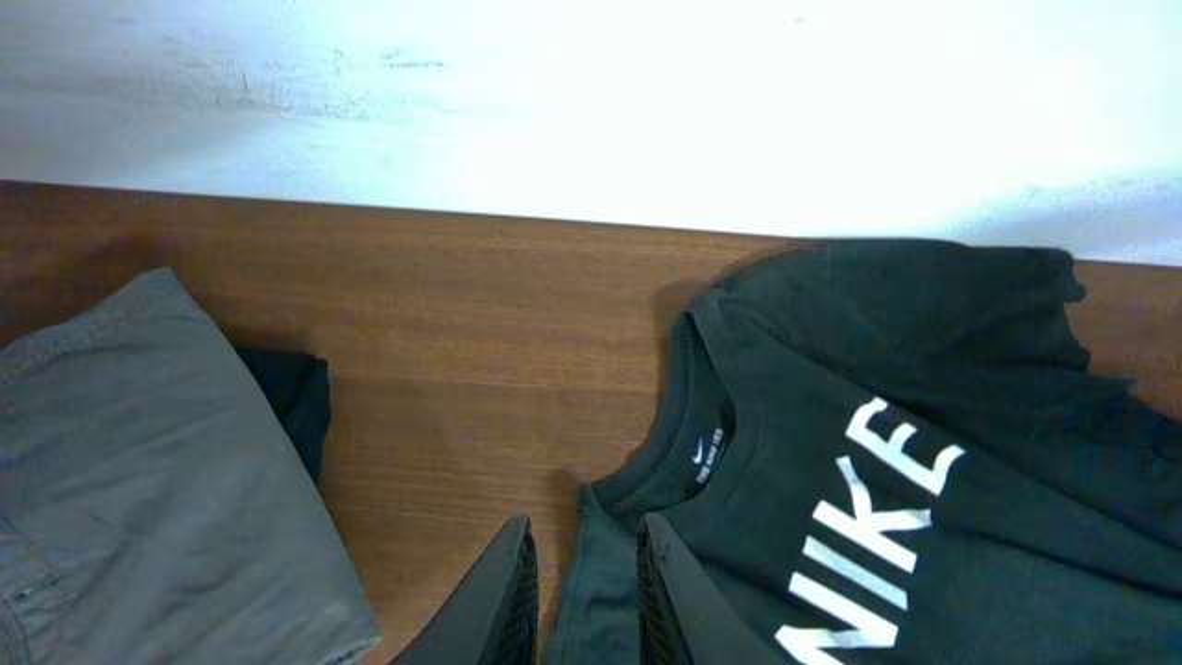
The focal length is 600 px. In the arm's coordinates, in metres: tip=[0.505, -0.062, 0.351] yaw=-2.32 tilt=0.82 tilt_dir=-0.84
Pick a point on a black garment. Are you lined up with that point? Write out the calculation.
Black garment: at (289, 375)
Where the gripper would land if lowered vertically: (542, 555)
Gap right in the image: about -0.178 m
Gap up in the image: about 0.113 m
Image right, in the arm's axes = (cos(yaw), sin(yaw)) = (cos(-2.32), sin(-2.32)) = (-0.681, -0.732)
Image up, in the arm's axes = (-sin(yaw), cos(yaw)) = (0.732, -0.681)
Move = gap right * image right + gap up * image up = -0.178 * (-0.681, -0.732) + 0.113 * (0.732, -0.681) = (0.204, 0.053) m
Target = tip + move = (0.505, -0.062) + (0.204, 0.053) = (0.709, -0.009) m
Length of the move = sqrt(0.204^2 + 0.053^2) = 0.211 m
Lined up (within 0.02 m)? 0.211 >= 0.02, so no
